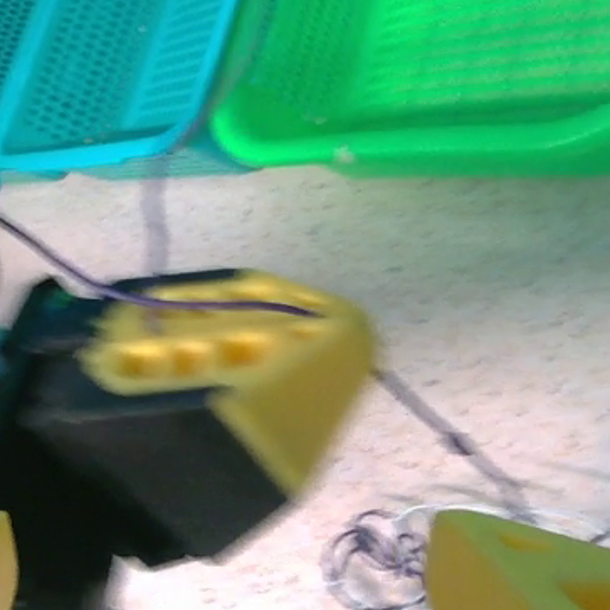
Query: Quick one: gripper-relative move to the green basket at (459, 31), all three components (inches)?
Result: 6.2 inches to the right, then 1.6 inches up, then 15.1 inches forward.
